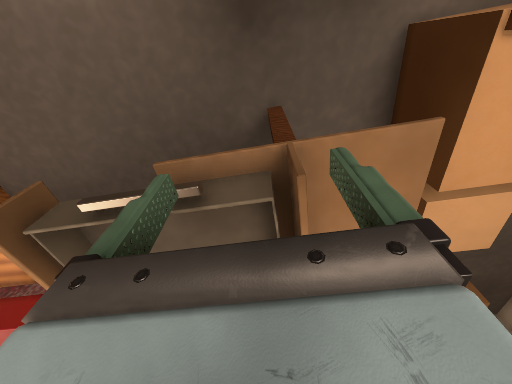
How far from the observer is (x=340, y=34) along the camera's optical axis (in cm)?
77.1

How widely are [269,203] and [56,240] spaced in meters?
0.262

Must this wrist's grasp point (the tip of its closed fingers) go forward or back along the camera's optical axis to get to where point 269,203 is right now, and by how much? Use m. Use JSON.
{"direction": "forward", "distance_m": 0.117}

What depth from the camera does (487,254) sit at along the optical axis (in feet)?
4.668

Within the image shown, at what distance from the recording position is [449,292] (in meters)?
0.045

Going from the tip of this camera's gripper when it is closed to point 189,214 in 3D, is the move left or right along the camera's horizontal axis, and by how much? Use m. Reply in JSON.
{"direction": "left", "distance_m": 0.081}

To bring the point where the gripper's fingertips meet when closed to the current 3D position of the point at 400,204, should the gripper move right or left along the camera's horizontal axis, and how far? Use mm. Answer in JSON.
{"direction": "right", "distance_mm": 63}

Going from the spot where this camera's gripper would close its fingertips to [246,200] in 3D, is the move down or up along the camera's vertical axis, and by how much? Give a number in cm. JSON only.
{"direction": "down", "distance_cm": 2.1}

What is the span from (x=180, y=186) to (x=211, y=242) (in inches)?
4.86

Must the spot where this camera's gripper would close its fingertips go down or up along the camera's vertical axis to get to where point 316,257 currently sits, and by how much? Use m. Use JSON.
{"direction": "down", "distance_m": 0.030}

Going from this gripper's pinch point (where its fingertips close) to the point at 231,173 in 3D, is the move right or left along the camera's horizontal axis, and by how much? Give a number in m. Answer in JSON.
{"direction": "left", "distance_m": 0.024}

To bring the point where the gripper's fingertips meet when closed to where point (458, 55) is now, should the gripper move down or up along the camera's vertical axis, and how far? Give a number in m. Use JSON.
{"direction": "up", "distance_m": 0.356}

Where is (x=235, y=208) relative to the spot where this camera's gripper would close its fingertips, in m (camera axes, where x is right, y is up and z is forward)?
(-0.021, -0.034, 0.121)

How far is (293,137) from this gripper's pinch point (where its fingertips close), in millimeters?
465

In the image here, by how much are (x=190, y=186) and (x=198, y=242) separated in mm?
127

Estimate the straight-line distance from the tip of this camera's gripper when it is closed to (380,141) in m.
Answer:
0.167

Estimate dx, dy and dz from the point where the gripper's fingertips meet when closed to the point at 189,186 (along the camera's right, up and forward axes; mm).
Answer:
(-60, -7, 57)

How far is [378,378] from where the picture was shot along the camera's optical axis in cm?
3.6

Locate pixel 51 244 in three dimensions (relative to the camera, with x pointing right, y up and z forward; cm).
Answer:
(-24.1, -6.2, 25.5)

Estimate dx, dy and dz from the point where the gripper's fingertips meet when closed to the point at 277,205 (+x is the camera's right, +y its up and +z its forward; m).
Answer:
(0.033, -0.030, 0.130)
